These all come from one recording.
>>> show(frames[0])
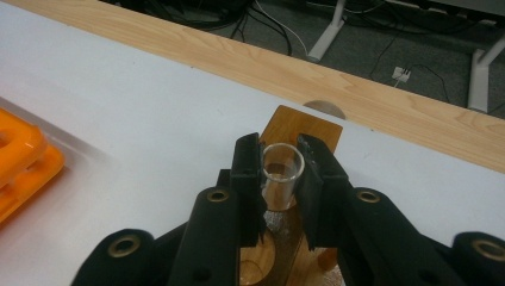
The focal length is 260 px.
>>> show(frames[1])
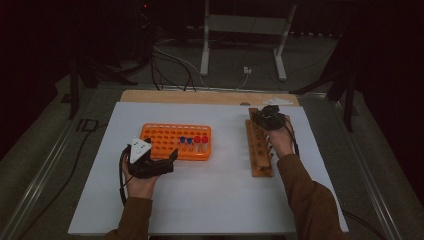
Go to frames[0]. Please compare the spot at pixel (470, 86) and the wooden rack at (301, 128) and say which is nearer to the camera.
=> the wooden rack at (301, 128)
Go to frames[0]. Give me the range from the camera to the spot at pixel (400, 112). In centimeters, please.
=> 28.1 centimetres
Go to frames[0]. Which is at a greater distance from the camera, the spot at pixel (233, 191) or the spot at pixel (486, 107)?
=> the spot at pixel (486, 107)
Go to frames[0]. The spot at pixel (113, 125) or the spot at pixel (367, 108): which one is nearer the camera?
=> the spot at pixel (113, 125)
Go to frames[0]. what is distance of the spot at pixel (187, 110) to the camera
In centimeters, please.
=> 25.2 centimetres
